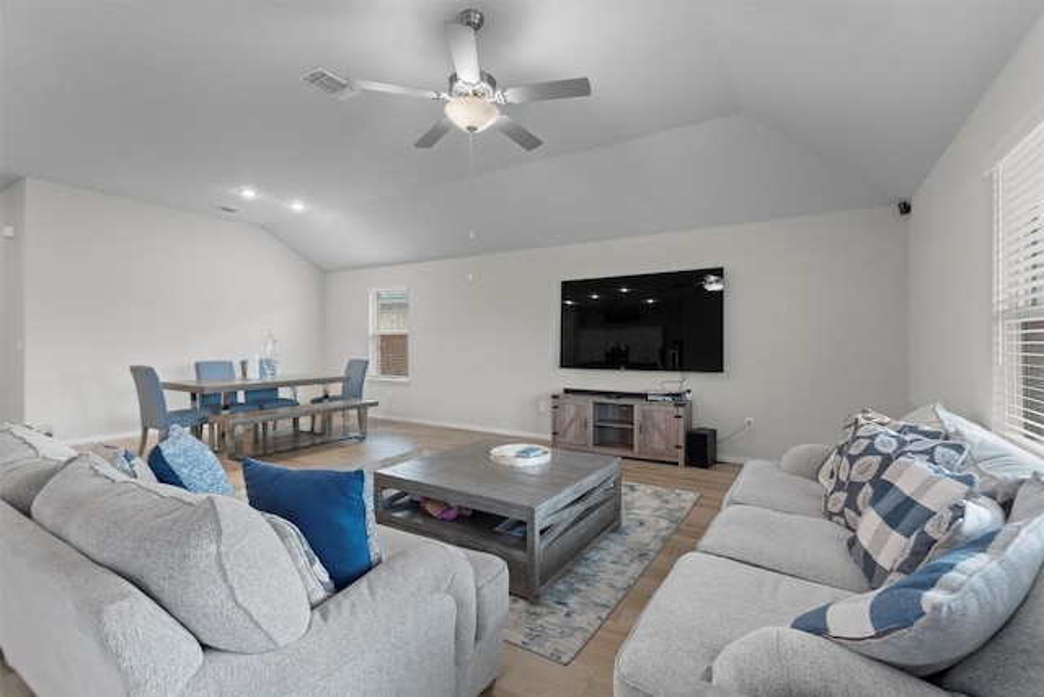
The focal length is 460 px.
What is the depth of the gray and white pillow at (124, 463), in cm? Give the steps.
Opposite edges: (92, 447), (157, 483)
True span: about 22.8 cm
Apparent span = sqrt((157 - 92)^2 + (483 - 447)^2) = 74 px
Depth = focal length * true span / apparent span = 460 * 22.8 / 74 = 141.7 cm
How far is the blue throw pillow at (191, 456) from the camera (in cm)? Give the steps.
Opposite edges: (164, 437), (234, 496)
True span: about 29.5 cm
Apparent span = sqrt((234 - 164)^2 + (496 - 437)^2) = 92 px
Depth = focal length * true span / apparent span = 460 * 29.5 / 92 = 147.5 cm
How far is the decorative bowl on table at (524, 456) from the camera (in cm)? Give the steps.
Opposite edges: (490, 455), (552, 455)
True span: about 37.2 cm
Apparent span = 552 - 490 = 62 px
Depth = focal length * true span / apparent span = 460 * 37.2 / 62 = 276.0 cm
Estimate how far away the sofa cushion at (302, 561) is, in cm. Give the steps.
Opposite edges: (264, 512), (316, 607)
True span: about 25.1 cm
Apparent span = sqrt((316 - 264)^2 + (607 - 512)^2) = 108 px
Depth = focal length * true span / apparent span = 460 * 25.1 / 108 = 106.9 cm
